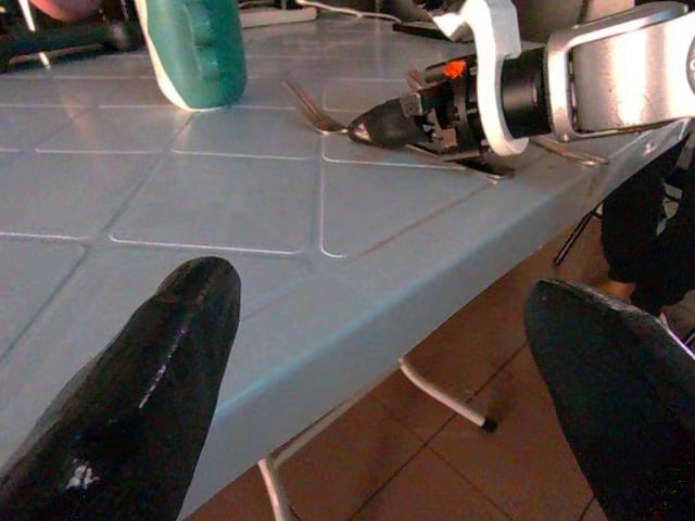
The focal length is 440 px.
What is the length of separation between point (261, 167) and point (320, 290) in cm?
12.7

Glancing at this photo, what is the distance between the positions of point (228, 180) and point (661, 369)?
245 mm

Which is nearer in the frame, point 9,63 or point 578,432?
point 578,432

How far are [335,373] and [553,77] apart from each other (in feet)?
0.575

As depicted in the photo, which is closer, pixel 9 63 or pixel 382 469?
pixel 9 63

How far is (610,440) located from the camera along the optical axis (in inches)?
2.80

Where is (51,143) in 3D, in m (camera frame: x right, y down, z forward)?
(-0.223, -0.085, 0.325)

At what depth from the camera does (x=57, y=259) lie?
0.204 metres

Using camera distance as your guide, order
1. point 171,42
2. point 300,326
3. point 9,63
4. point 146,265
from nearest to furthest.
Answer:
point 300,326 < point 146,265 < point 171,42 < point 9,63

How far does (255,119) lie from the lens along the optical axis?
35.4cm

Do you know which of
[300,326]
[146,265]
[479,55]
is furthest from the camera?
[479,55]

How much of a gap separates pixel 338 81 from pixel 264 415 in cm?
37.4

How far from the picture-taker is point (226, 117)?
1.180 ft

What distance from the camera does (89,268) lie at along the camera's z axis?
19.8cm

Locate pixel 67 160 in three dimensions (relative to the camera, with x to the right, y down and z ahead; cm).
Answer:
(-19.4, -6.7, 29.9)

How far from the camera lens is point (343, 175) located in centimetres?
27.2

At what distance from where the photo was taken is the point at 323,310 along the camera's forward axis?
0.177m

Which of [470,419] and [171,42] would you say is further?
[470,419]

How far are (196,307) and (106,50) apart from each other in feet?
2.185

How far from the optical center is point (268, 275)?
19.5cm

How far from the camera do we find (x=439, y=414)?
36.83 inches

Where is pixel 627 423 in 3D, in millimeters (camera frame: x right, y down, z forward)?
(42, 26, 68)

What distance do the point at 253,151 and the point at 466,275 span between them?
17.3cm
